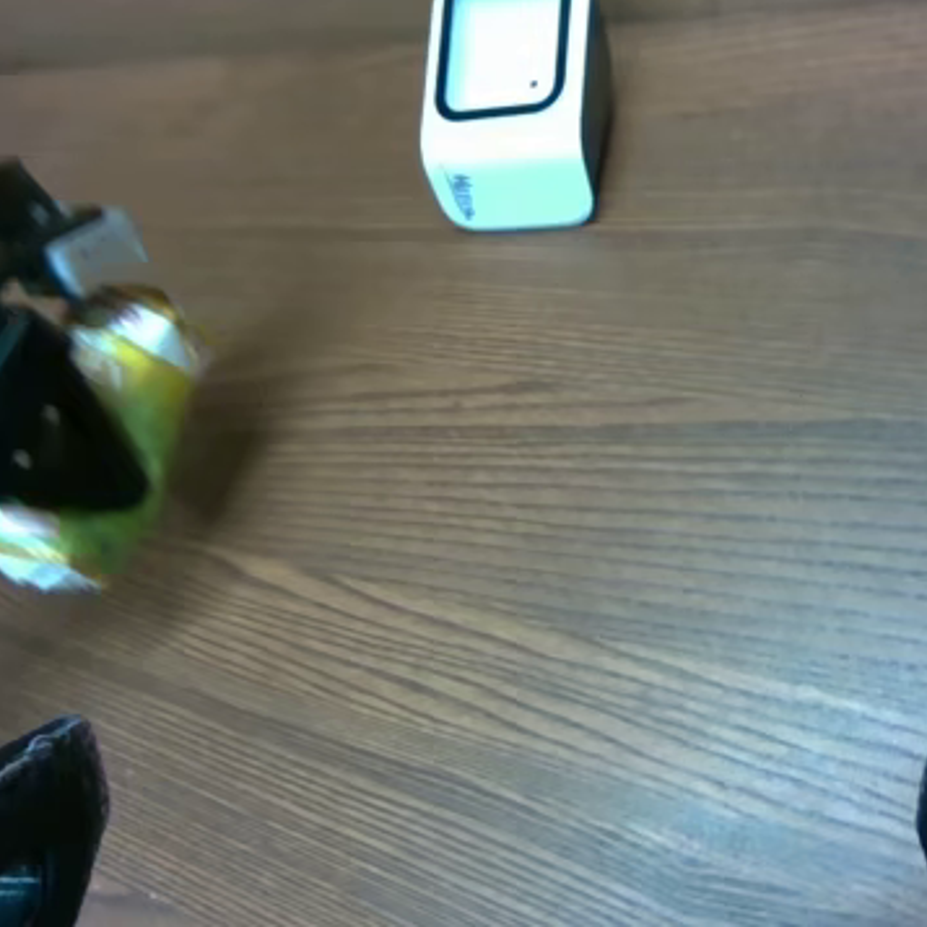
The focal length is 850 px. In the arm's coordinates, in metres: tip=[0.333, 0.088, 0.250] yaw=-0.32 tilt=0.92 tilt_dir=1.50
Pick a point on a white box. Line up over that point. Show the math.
White box: at (512, 131)
Where the gripper would land: (719, 833)
Error right in the picture ≈ -0.065 m
Error up in the picture ≈ 0.323 m
Picture right, in the arm's axes = (cos(yaw), sin(yaw)) = (cos(-0.32), sin(-0.32)) = (0.949, -0.315)
Picture up, in the arm's axes = (-sin(yaw), cos(yaw)) = (0.315, 0.949)
Move = error right * picture right + error up * picture up = -0.065 * (0.949, -0.315) + 0.323 * (0.315, 0.949) = (0.040, 0.327) m
Target = tip + move = (0.333, 0.088) + (0.040, 0.327) = (0.373, 0.415) m
Length of the move = sqrt(0.040^2 + 0.327^2) = 0.329 m
Lined up before moving (within 0.02 m)? 0.329 >= 0.02, so no
